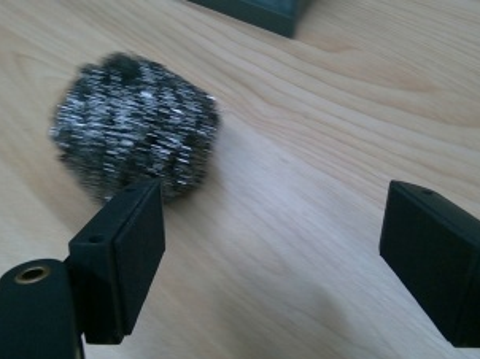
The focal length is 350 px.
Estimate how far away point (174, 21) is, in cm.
21.6
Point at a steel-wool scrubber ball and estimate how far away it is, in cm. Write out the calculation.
Location: (134, 146)
Edges: (64, 94), (202, 177)
Span in the image = sqrt((202 - 64)^2 + (177 - 94)^2) = 161 px
True span ≈ 5.7 cm
Depth = focal length * true span / span in the image = 350 * 5.7 / 161 = 12.4 cm
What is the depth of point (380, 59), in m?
0.193
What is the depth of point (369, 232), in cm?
14.1
